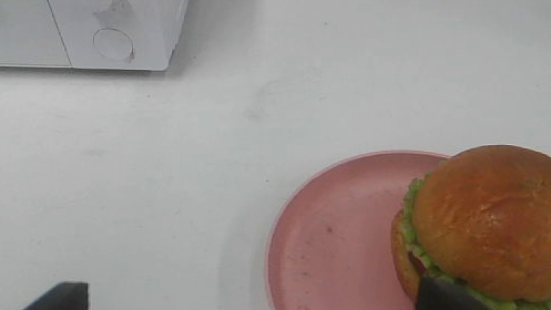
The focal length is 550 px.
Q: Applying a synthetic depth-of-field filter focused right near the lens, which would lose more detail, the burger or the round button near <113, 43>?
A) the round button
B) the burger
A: A)
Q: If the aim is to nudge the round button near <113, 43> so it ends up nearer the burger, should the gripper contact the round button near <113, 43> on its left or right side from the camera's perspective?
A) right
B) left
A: B)
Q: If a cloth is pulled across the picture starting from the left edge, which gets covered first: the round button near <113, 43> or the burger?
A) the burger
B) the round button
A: B)
